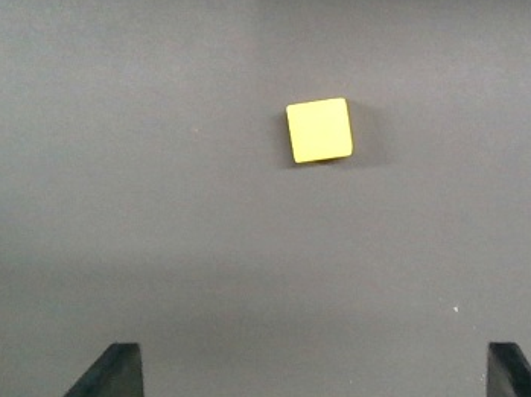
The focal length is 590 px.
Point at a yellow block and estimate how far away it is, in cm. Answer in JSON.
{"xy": [318, 123], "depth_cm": 50.9}
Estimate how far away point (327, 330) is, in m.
0.567
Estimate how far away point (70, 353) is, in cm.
57.6
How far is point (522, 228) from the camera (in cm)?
55.4
